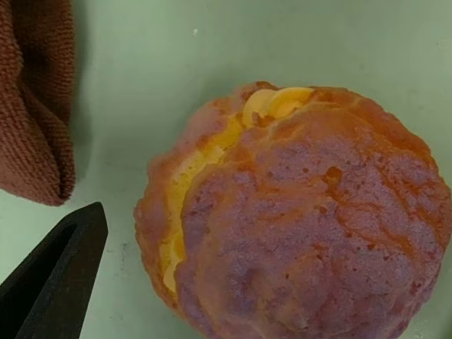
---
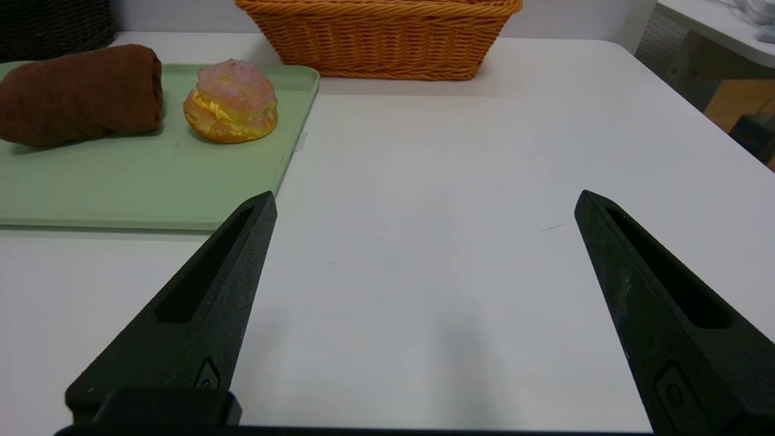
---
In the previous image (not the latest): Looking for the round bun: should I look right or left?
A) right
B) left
A)

